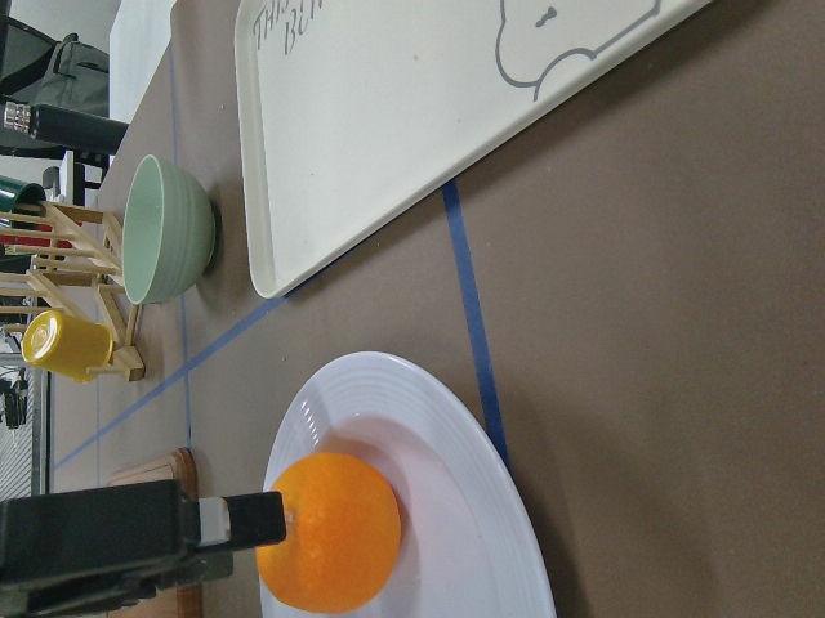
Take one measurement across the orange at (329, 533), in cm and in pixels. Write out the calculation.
Physical span ≈ 5.4 cm
Edge pixels: (286, 523), (397, 550)
Span in the image = √((397 − 286)² + (550 − 523)²) = 114 px
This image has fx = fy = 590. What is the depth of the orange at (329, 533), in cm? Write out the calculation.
Depth = focal length × physical span ÷ span in the image = 590 × 5.4 ÷ 114 = 27.9 cm
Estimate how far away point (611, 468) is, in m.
0.217
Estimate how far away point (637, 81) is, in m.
0.218
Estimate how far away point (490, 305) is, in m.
0.270
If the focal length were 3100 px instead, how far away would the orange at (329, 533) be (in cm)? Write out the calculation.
Depth = focal length × physical span ÷ span in the image = 3100 × 5.4 ÷ 114 = 146.8 cm
